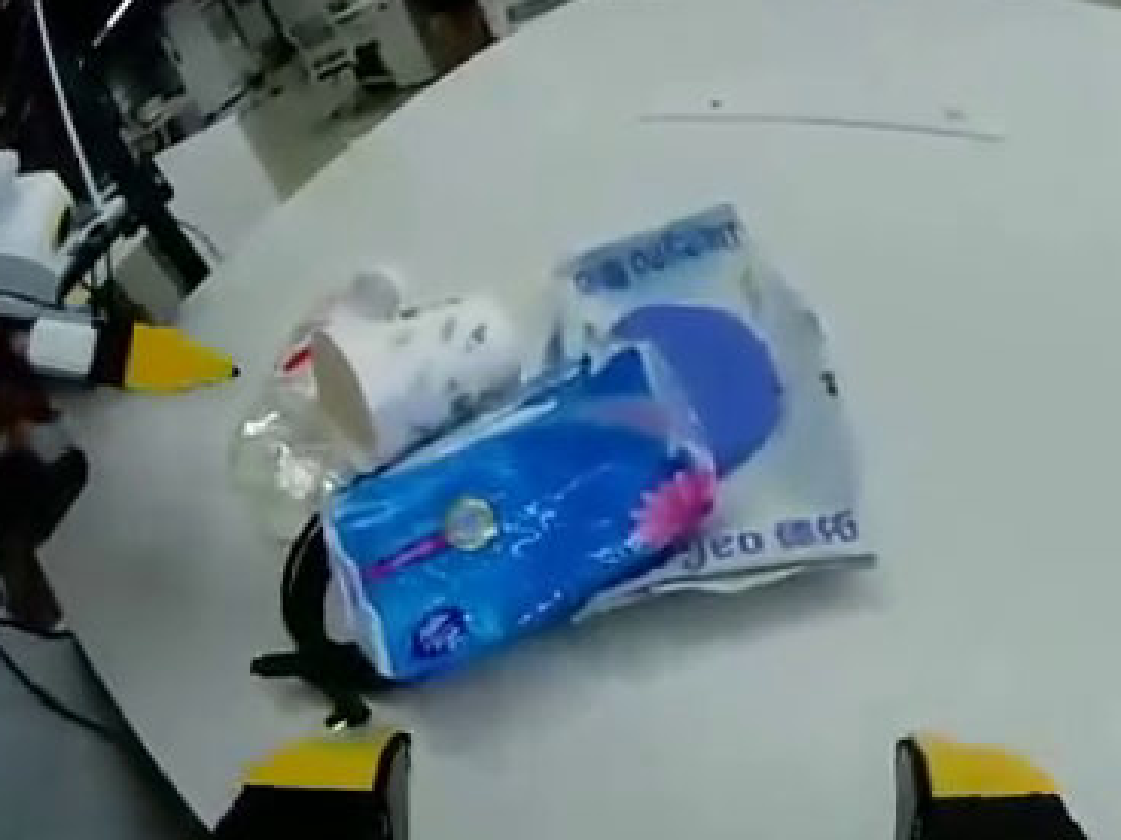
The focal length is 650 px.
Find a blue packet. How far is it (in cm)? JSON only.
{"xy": [476, 543], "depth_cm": 21.3}
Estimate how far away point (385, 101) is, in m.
3.599
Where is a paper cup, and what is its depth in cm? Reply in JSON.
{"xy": [409, 375], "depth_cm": 24.8}
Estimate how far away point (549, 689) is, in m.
0.218
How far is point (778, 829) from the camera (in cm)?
17.0
